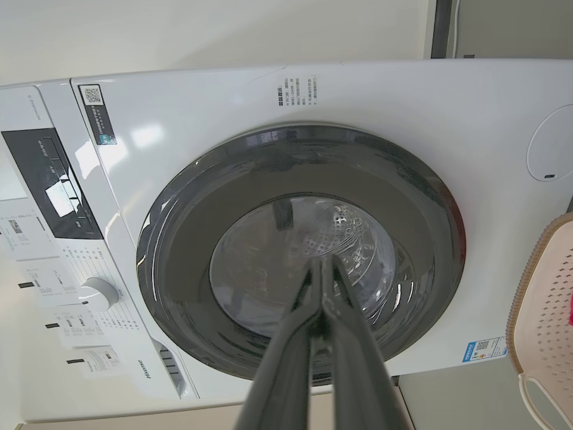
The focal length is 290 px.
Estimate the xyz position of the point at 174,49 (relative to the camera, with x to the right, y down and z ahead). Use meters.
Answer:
(-0.287, -0.427, 0.823)

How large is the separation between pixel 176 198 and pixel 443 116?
37.5 centimetres

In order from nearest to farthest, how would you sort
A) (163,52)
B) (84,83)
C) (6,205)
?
(84,83) → (6,205) → (163,52)

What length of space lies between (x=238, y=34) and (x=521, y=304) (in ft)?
2.920

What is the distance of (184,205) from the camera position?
39.2 centimetres

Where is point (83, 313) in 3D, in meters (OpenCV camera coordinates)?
(-0.378, 0.186, 0.572)

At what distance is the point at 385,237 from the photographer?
454 mm

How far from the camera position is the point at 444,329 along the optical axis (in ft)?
1.901

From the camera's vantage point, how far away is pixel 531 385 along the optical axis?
40.6cm

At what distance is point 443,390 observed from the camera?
1.062 metres

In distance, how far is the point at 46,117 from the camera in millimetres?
415

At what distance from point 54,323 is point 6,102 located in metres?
0.419

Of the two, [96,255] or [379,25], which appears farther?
[379,25]

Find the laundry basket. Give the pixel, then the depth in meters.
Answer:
(553, 310), 0.421 meters

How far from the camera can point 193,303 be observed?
0.478 metres

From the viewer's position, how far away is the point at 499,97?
0.394 meters

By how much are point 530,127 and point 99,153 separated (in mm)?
619

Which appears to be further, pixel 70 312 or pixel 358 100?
pixel 70 312
